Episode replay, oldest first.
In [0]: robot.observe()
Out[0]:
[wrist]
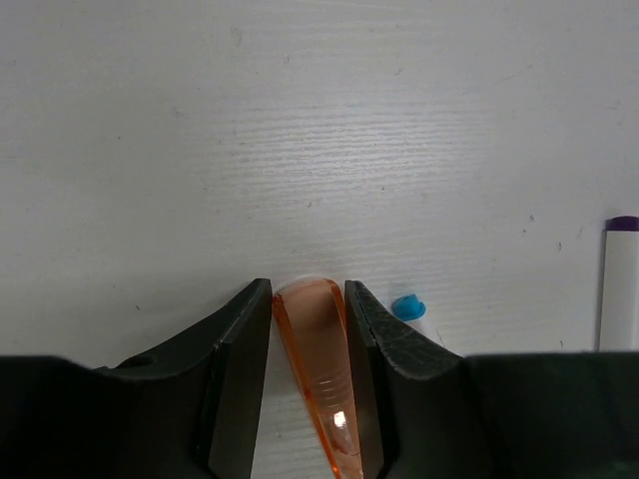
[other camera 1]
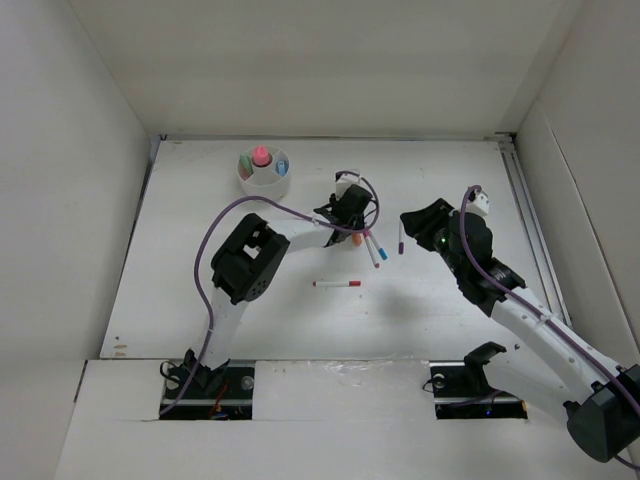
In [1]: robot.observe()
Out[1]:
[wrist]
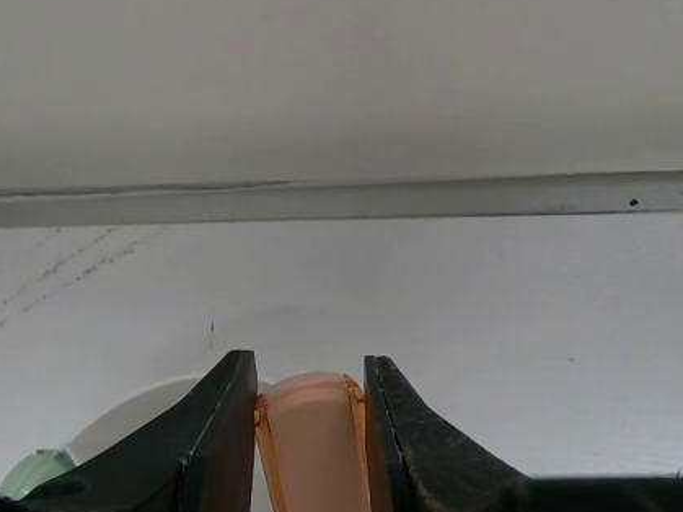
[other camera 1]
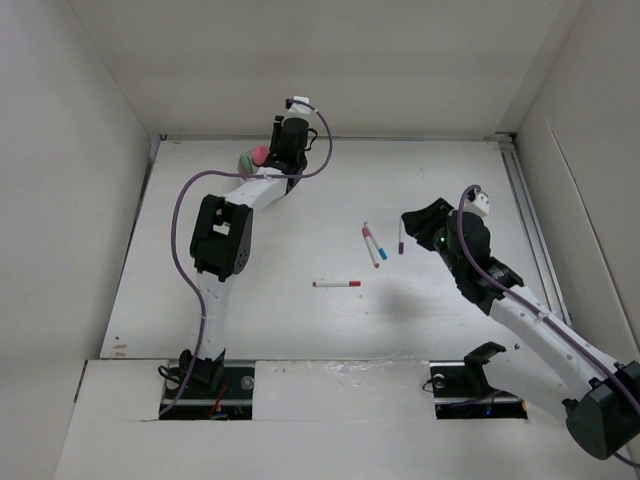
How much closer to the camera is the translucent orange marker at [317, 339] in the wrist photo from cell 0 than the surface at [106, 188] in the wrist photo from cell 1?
10.6 inches
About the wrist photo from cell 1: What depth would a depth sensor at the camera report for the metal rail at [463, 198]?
13.4 inches
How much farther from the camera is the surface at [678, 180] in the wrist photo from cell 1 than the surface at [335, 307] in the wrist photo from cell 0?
6.1 inches
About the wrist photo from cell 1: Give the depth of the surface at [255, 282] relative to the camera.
13.4 inches
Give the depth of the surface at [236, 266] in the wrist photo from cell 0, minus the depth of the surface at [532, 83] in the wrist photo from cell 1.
-5.0 inches
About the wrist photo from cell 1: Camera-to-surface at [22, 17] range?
11.4 inches
